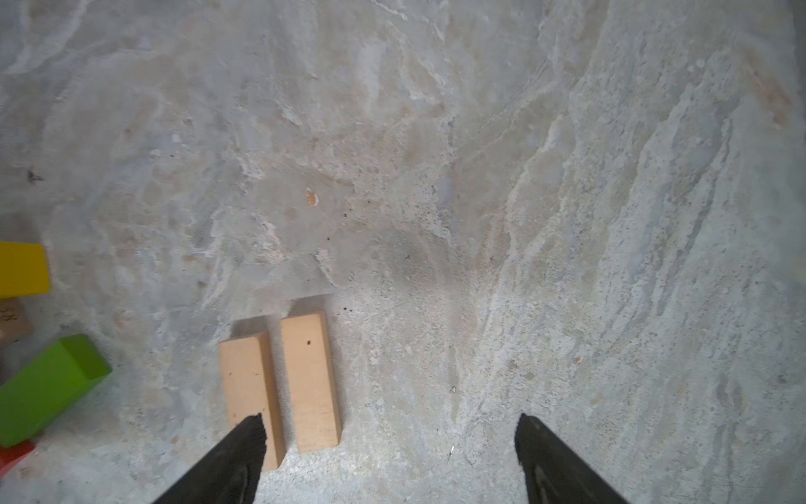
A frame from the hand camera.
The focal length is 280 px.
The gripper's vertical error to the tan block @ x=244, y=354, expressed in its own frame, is 1.1 inches down.
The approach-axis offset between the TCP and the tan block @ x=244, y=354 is 2.7 inches.
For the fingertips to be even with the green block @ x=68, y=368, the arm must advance 2.5 inches.
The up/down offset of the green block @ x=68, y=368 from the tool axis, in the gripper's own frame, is 1.3 inches down.
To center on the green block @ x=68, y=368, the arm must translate left.
